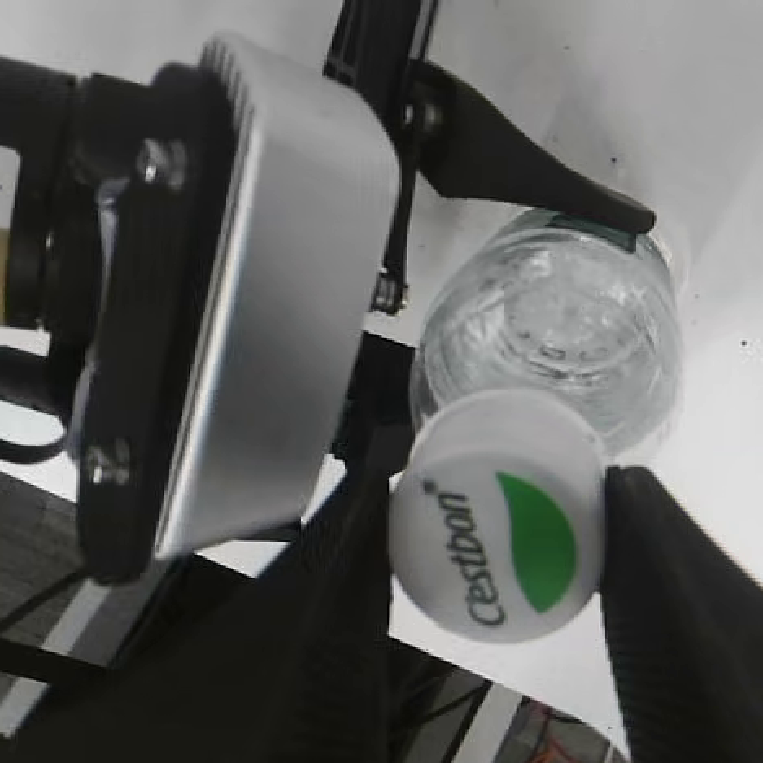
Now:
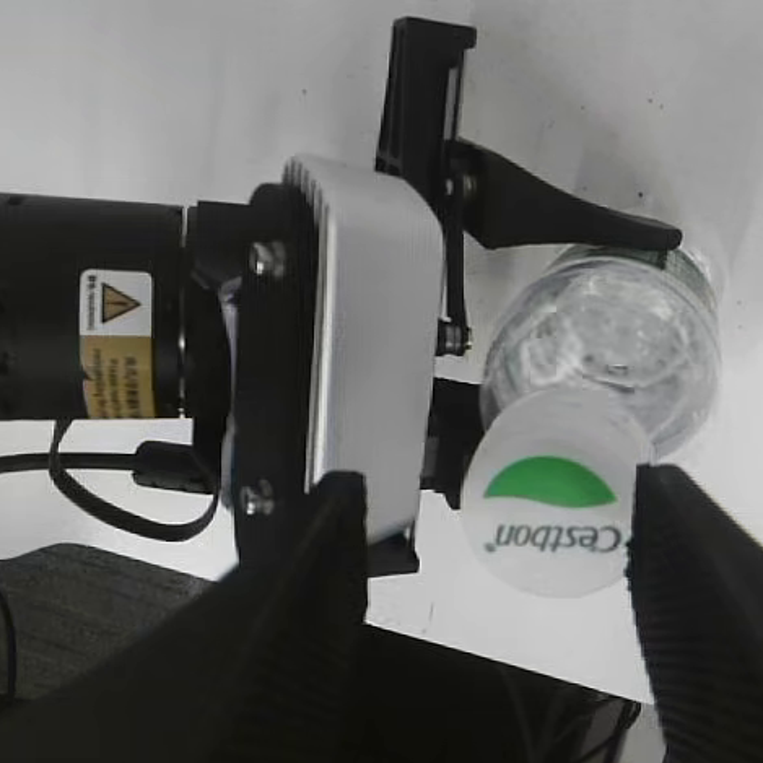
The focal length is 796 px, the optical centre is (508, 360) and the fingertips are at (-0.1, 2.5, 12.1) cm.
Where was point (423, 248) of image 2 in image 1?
[373, 186]
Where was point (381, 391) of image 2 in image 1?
[292, 357]
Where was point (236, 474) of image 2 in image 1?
[88, 424]
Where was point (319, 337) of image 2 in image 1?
[219, 276]
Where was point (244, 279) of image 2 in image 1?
[131, 182]
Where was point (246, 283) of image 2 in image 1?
[132, 189]
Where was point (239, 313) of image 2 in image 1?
[119, 224]
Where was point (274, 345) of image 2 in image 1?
[157, 277]
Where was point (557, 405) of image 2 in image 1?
[510, 416]
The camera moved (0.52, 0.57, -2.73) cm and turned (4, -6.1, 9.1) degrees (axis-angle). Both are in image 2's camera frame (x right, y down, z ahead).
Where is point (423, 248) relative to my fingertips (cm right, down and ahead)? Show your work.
Match in image 1: (373, 186)
Lens distortion: small
Without the rotation = (373, 186) rotated by (-4, 6.1, -9.1) degrees = (439, 261)
Disparity in x = 439 − 423 = 16 px
Pixels from centre = 439 − 508 = -69 px
Depth = (focal length × move right − pixels from centre × move ahead) ÷ disparity = (796 × 0.52 − (-69) × (-2.73)) ÷ 16 = (413.92 − 188.37) ÷ 16 = 225.55 ÷ 16 = 14.1 cm
Right of the camera = (x − centre x) × depth ÷ focal length = (423 − 508) × 14.1 ÷ 796 = -1.5 cm
Down from the camera = (y − centre y) × depth ÷ focal length = (248 − 360) × 14.1 ÷ 796 = -2.0 cm
Offset = (right, down, depth) − fingertips = (-1.5, -2.0, 14.1) − (-0.1, 2.5, 12.1) = (-1.4, -4.5, 2.0) cm
If I closed now, would that point be between the fingertips? no
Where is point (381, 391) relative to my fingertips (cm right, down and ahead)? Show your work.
Match in image 1: (292, 357)
Lens distortion: small
Without the rotation = (292, 357) rotated by (-4, 6.1, -9.1) degrees = (386, 439)
Disparity in y = 439 − 391 = 48 px
Pixels from centre = 439 − 360 = 79 px
Depth = (focal length × move down − pixels from centre × move ahead) ÷ disparity = (796 × 0.57 − 79 × (-2.73)) ÷ 48 = (453.72 − (-215.67)) ÷ 48 = 669.39 ÷ 48 = 13.9 cm
Right of the camera = (x − centre x) × depth ÷ focal length = (381 − 508) × 13.9 ÷ 796 = -2.2 cm
Down from the camera = (y − centre y) × depth ÷ focal length = (391 − 360) × 13.9 ÷ 796 = 0.5 cm
Offset = (right, down, depth) − fingertips = (-2.2, 0.5, 13.9) − (-0.1, 2.5, 12.1) = (-2.1, -2.0, 1.8) cm
If I closed now, would that point be between the fingertips? no
